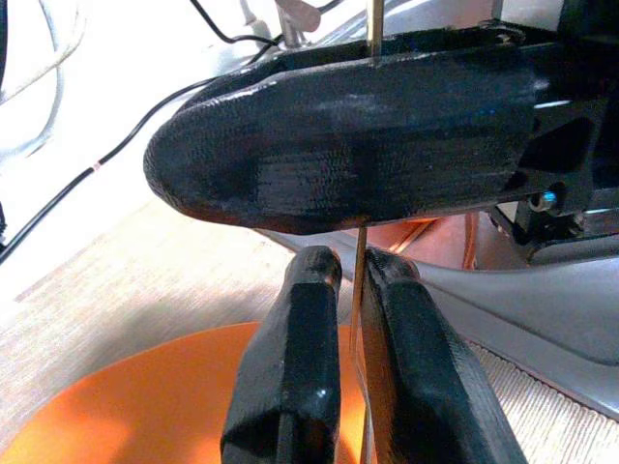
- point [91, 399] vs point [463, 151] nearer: point [463, 151]
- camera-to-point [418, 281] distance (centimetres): 8.1
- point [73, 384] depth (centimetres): 22.9
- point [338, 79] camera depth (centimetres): 6.3
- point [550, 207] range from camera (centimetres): 7.6
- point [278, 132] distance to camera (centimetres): 6.4
